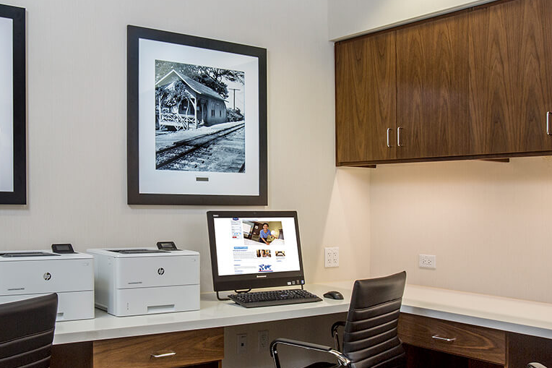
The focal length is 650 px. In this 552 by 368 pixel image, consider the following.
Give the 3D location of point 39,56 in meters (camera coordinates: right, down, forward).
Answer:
(-1.04, -0.56, 2.80)

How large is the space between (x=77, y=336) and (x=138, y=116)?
120 centimetres

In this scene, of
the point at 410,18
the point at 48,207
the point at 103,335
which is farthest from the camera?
the point at 410,18

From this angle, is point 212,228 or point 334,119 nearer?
point 212,228

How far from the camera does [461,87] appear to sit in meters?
3.29

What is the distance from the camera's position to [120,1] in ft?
10.1

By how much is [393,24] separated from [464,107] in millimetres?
626

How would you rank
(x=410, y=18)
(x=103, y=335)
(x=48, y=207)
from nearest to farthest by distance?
(x=103, y=335) < (x=48, y=207) < (x=410, y=18)

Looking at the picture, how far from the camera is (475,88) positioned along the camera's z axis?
10.6 feet

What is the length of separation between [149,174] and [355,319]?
4.00 ft

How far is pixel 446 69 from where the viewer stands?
11.0 feet

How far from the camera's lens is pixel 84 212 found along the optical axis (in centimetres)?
292

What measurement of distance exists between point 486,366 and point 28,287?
225 centimetres

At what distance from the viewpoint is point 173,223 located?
323 cm

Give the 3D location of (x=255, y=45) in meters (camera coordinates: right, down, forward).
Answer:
(-0.12, -0.76, 3.60)

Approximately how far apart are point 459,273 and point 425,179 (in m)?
0.55

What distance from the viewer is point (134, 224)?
3.09 m

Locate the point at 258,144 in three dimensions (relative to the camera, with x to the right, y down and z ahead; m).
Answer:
(-0.10, -0.21, 3.56)

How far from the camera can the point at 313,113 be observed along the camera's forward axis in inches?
152

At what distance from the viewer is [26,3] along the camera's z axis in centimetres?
278

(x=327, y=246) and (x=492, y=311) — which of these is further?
(x=327, y=246)

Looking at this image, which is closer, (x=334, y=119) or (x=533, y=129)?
(x=533, y=129)

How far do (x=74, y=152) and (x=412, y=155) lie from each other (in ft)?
5.70
